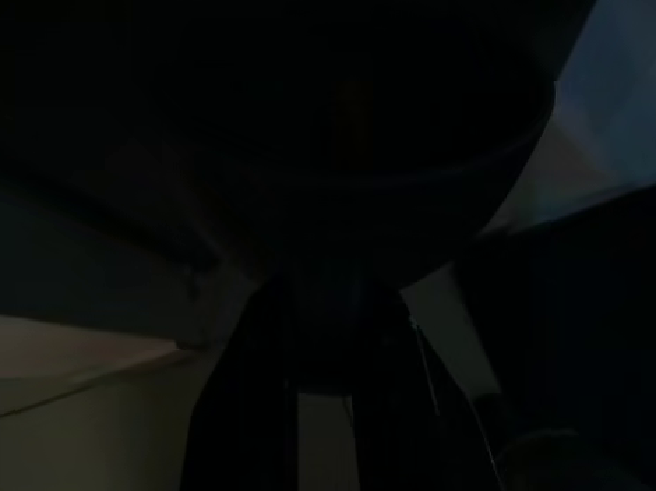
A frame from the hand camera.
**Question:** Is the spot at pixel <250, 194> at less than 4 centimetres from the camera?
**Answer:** no

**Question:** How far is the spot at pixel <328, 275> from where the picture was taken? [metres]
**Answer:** 0.091 metres

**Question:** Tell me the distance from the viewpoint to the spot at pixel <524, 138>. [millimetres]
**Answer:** 93 millimetres

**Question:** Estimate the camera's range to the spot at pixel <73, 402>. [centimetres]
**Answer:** 77.3 centimetres

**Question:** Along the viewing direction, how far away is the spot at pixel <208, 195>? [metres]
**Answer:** 0.093 metres

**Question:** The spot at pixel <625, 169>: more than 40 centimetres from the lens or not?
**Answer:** yes

